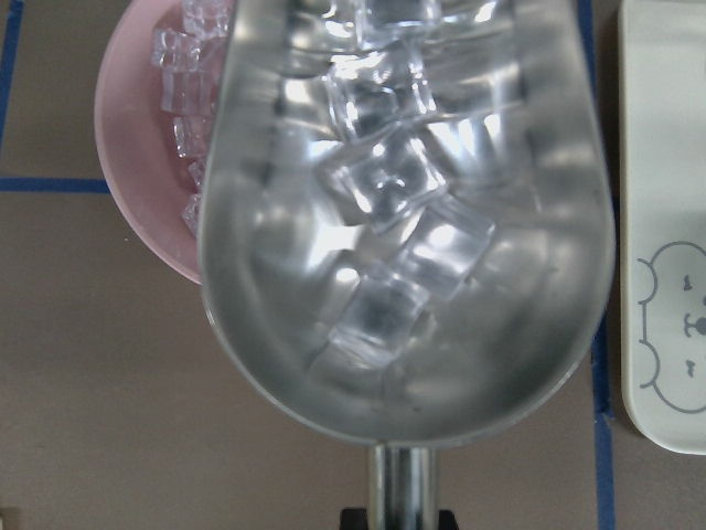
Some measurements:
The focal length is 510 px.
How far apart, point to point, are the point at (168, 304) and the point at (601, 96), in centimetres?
31.2 cm
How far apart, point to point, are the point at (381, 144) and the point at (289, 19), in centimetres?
4.8 cm
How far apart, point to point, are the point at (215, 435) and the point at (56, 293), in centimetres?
13.7 cm
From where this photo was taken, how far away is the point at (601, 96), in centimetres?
33.5 cm
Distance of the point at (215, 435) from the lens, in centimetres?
30.9 cm
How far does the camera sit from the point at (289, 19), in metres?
0.159 m
